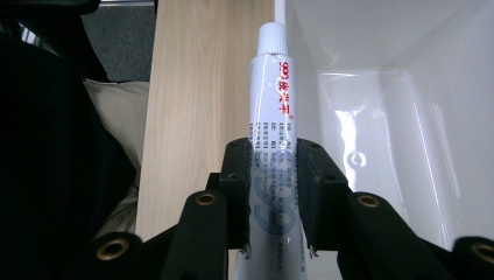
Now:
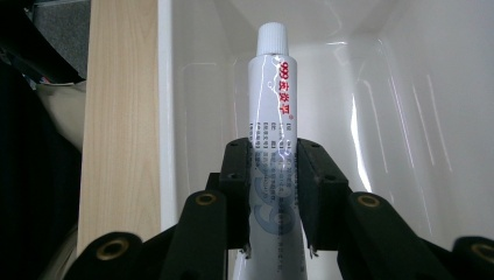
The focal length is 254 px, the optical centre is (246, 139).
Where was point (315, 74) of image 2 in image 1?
[352, 95]
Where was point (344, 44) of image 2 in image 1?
[376, 73]
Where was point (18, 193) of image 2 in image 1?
[70, 179]
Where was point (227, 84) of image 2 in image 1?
hidden
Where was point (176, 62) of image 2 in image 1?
hidden
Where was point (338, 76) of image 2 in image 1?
[371, 98]
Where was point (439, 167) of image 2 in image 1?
[454, 177]
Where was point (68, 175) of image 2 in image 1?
[111, 167]
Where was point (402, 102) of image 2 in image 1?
[423, 123]
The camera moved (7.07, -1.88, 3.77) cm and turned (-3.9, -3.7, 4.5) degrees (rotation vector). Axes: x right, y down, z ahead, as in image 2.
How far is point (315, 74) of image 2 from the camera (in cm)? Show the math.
Same point in image 1: (352, 95)
Lens distortion: small
With the camera's turn undone = (352, 95) rotated by (3.9, 3.7, -4.5) degrees = (369, 66)
Shift in x = 369 − 315 = 54 px
Pixels from centre = 369 − 246 = 123 px
Depth = (focal length × move right − pixels from centre × move ahead) ÷ shift = (254 × 7.07 − 123 × 3.77) ÷ 54 = (1795.78 − 463.71) ÷ 54 = 1332.07 ÷ 54 = 24.7 cm
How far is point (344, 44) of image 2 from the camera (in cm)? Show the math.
Same point in image 1: (376, 73)
Lens distortion: small
With the camera's turn undone = (376, 73) rotated by (3.9, 3.7, -4.5) degrees = (394, 40)
Shift in x = 394 − 344 = 50 px
Pixels from centre = 394 − 246 = 148 px
Depth = (focal length × move right − pixels from centre × move ahead) ÷ shift = (254 × 7.07 − 148 × 3.77) ÷ 50 = (1795.78 − 557.96) ÷ 50 = 1237.82 ÷ 50 = 24.8 cm
